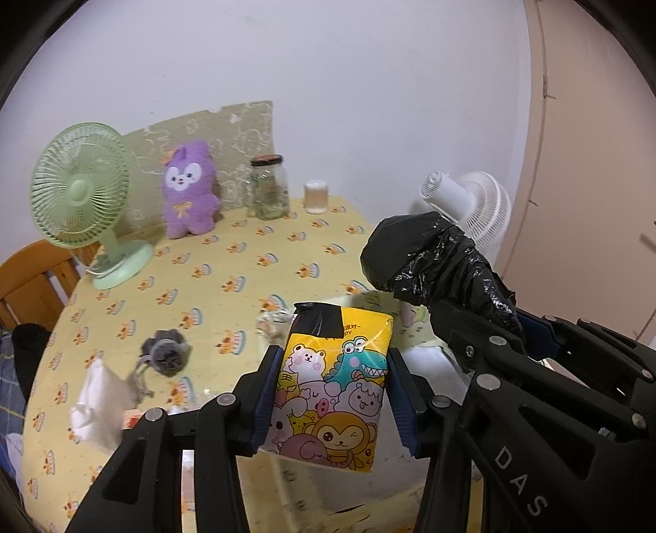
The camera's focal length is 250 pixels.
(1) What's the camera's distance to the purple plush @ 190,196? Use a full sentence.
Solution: The purple plush @ 190,196 has a depth from the camera of 17.9 inches.
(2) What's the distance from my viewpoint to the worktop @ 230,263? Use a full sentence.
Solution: The worktop @ 230,263 sits 16.2 inches from the camera.
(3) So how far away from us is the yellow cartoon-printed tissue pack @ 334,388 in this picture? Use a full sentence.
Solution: The camera sees the yellow cartoon-printed tissue pack @ 334,388 at a depth of 3.7 inches.
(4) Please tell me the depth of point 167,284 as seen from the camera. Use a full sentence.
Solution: Seen from the camera, point 167,284 lies at a depth of 14.4 inches.
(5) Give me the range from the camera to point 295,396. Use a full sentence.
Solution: Point 295,396 sits 3.7 inches from the camera.
